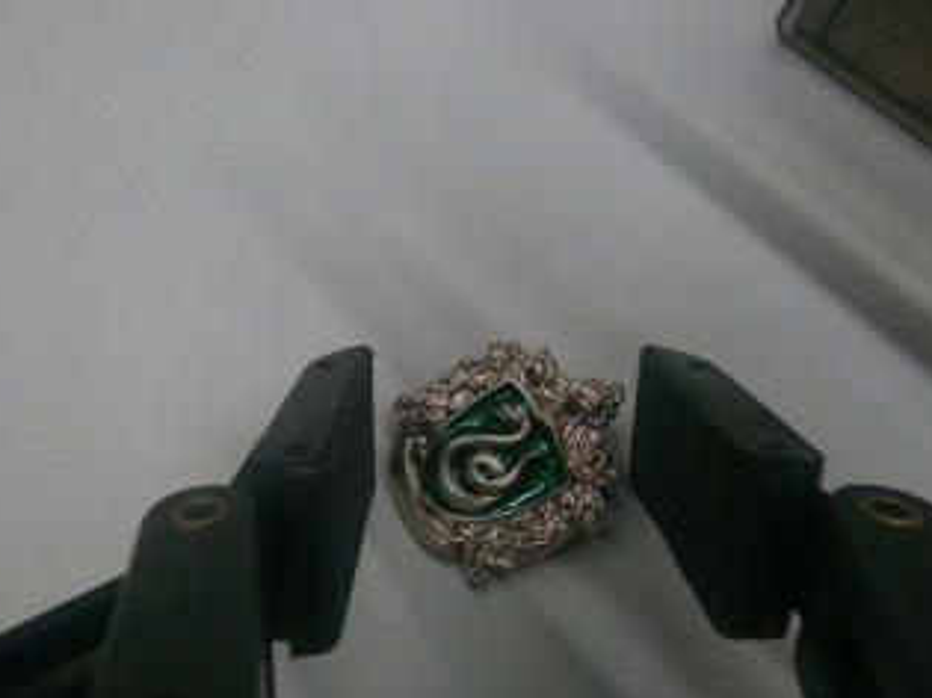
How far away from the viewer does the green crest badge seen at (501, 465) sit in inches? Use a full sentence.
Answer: From the viewpoint of this photo, the green crest badge seen at (501, 465) is 4 inches away.
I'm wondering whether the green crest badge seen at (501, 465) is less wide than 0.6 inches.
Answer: nope
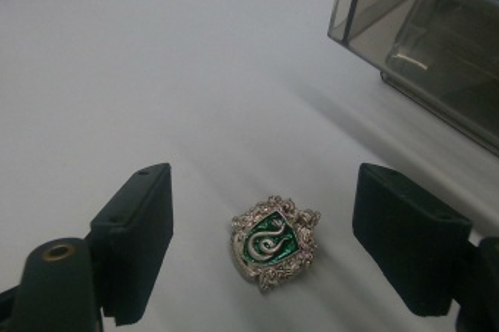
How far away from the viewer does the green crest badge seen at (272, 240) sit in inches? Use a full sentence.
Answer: From the viewpoint of this photo, the green crest badge seen at (272, 240) is 5 inches away.
